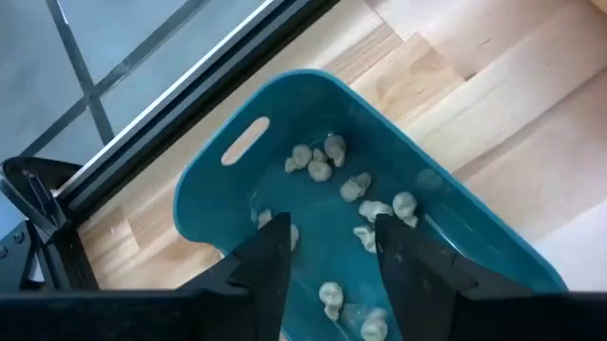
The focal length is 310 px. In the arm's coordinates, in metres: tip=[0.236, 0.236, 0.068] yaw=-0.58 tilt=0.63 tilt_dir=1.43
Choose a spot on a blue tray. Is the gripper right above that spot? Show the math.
Blue tray: at (327, 232)
Where the gripper would land: (360, 231)
Gap right in the image: about -0.020 m
Gap up in the image: about 0.000 m
Image right, in the arm's axes = (cos(yaw), sin(yaw)) = (cos(-0.58), sin(-0.58)) = (0.836, -0.548)
Image up, in the arm's axes = (-sin(yaw), cos(yaw)) = (0.548, 0.836)
Move = gap right * image right + gap up * image up = -0.020 * (0.836, -0.548) + 0.000 * (0.548, 0.836) = (-0.017, 0.011) m
New position = tip + move = (0.236, 0.236) + (-0.017, 0.011) = (0.219, 0.247) m
Distance to move = sqrt((-0.017)^2 + 0.011^2) = 0.02025 m
Lined up (within 0.02 m)? 0.02025 >= 0.02, so no
